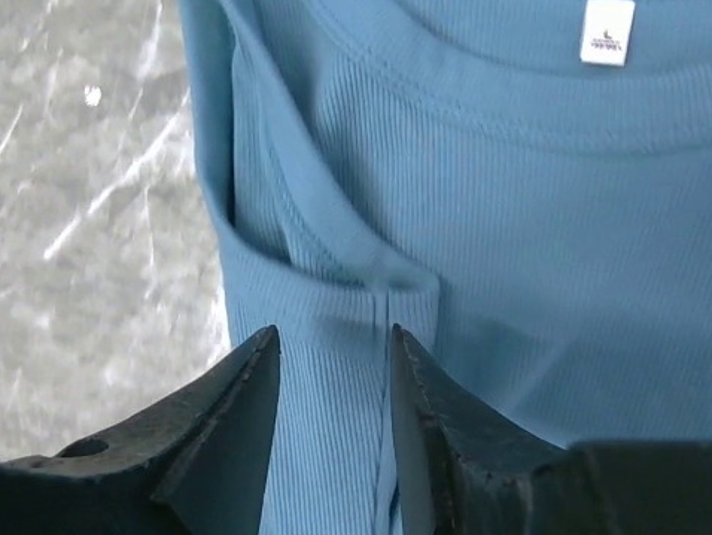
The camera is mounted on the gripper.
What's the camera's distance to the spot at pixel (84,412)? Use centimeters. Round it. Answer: about 23cm
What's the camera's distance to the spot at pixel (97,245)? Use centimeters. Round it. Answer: about 22cm
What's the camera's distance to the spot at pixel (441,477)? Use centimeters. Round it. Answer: about 6cm
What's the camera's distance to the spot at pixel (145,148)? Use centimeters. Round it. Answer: about 21cm
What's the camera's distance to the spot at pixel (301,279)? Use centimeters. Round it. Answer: about 17cm
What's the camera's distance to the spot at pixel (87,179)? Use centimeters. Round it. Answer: about 21cm
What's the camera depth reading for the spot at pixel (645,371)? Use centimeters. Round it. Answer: about 16cm
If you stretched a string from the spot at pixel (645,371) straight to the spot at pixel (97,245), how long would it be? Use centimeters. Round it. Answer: about 19cm
